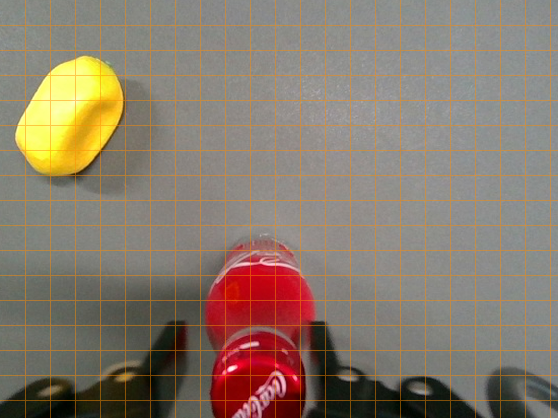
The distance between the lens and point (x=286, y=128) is 28 cm.
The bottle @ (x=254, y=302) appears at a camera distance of 15 cm.
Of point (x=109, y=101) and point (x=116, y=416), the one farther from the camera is point (x=109, y=101).
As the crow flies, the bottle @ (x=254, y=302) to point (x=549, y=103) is 28 cm.
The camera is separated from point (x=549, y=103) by 29 cm.
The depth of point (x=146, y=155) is 27 cm.
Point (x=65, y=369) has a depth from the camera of 27 cm.
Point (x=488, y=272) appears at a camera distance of 29 cm.
